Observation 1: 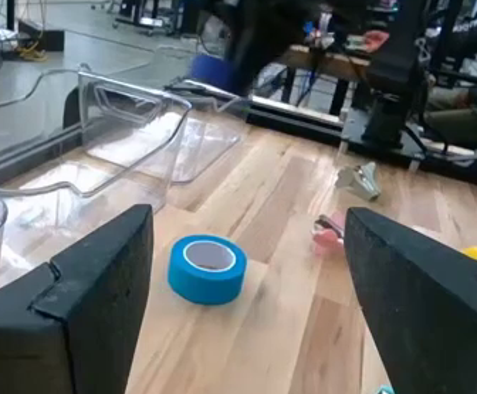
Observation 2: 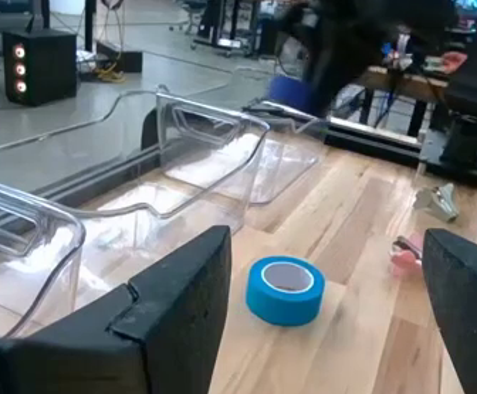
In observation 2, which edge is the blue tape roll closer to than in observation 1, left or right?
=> right
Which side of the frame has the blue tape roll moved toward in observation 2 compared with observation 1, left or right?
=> right
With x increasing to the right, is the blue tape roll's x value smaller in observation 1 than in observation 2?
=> yes
